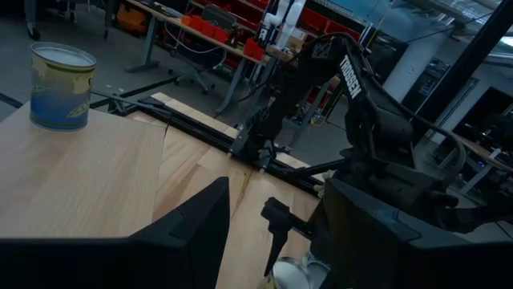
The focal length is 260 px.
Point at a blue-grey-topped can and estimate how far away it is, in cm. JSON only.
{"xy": [62, 64], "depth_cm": 31.1}
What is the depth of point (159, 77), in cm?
354.8
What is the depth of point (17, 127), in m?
0.327
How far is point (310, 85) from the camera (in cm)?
57.7
